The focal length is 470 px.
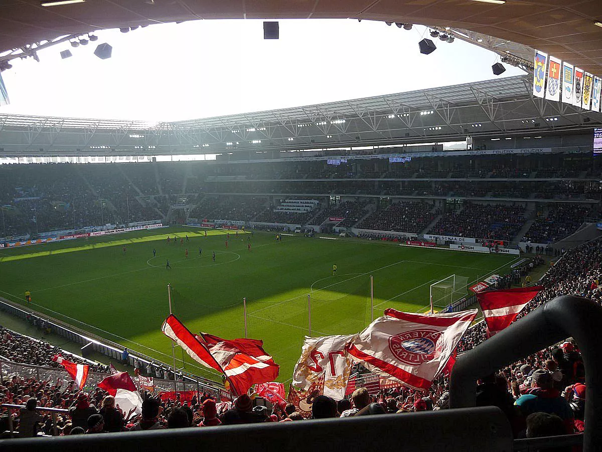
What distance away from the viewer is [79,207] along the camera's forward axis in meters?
74.6

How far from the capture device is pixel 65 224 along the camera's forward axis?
6850 centimetres

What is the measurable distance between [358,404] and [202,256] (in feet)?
144

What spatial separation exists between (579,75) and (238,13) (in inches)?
514

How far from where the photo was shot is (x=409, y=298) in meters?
30.6

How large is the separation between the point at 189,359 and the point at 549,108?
41154mm

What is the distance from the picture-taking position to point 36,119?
59.9 meters

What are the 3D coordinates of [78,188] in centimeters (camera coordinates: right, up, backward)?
(-3744, 636, -7975)

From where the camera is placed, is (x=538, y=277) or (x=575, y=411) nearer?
(x=575, y=411)

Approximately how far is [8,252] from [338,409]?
57.7 m

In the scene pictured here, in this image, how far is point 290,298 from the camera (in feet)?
105

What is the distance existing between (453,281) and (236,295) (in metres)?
14.7

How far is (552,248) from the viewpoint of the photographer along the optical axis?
44.6 m

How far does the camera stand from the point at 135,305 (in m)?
31.3

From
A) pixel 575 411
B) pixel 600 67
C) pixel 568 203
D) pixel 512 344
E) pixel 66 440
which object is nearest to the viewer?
pixel 66 440

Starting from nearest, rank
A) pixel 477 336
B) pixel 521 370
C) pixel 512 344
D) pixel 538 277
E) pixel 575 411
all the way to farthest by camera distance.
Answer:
pixel 512 344, pixel 575 411, pixel 521 370, pixel 477 336, pixel 538 277

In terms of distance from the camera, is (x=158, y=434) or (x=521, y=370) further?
(x=521, y=370)

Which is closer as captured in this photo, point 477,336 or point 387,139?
point 477,336

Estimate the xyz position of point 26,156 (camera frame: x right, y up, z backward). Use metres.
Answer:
(-39.22, 9.92, -67.81)

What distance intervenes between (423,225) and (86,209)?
51288 millimetres

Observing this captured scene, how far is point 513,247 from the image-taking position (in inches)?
1854

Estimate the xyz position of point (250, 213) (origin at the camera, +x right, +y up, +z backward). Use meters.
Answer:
(-8.18, 2.06, -76.31)

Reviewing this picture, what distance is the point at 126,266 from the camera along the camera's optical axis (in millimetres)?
44438
